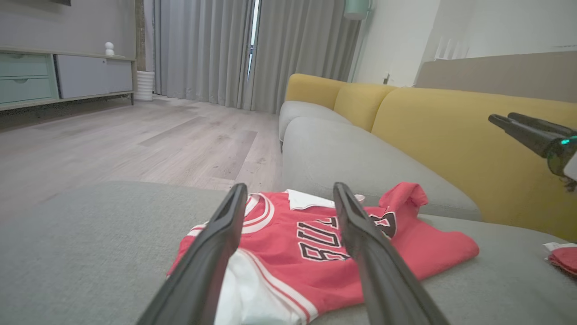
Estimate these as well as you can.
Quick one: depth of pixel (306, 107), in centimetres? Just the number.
206

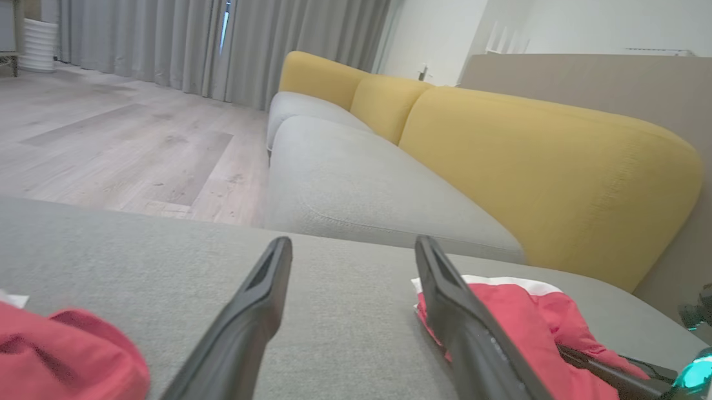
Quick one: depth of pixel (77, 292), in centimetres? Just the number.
21

